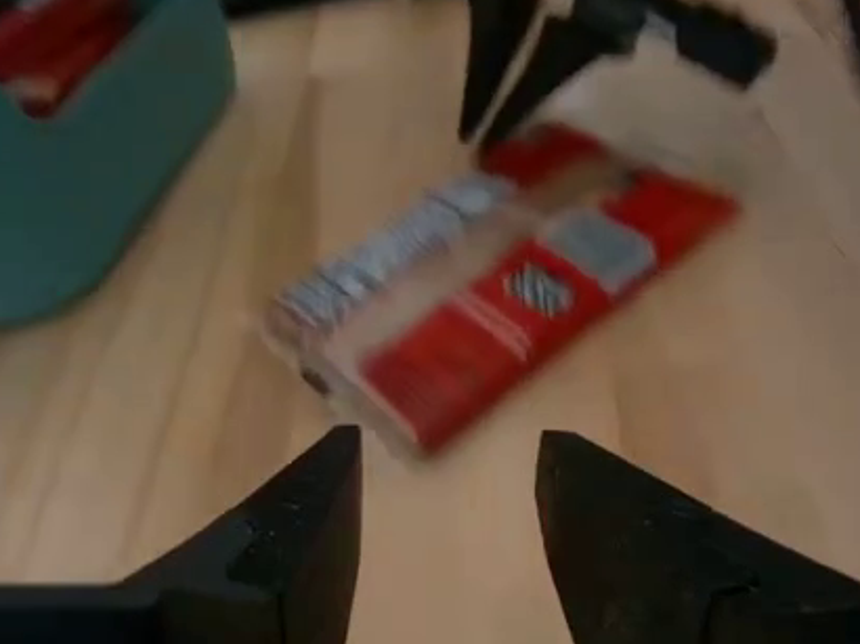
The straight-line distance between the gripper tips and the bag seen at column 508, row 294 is 0.150 m.
